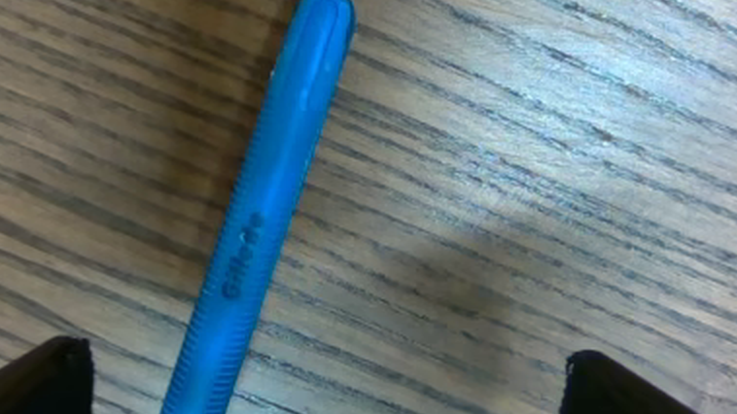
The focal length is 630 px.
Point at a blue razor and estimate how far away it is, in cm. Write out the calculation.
Position in the image: (312, 53)
Edge pixels: (217, 236), (277, 256)
Apparent size = √((277 - 217)² + (256 - 236)²) = 63 px
Actual size ≈ 1.0 cm
Distance = focal length × actual size / apparent size = 630 × 1.0 / 63 = 10.0 cm
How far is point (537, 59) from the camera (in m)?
0.110
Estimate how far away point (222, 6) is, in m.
0.113
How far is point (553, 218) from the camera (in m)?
0.114
